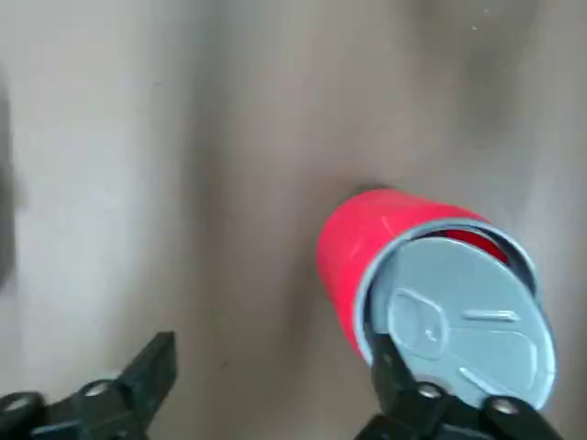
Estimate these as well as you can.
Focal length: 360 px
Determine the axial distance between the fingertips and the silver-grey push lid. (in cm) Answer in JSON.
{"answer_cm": 15.6}

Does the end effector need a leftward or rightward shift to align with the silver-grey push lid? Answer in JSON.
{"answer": "right"}

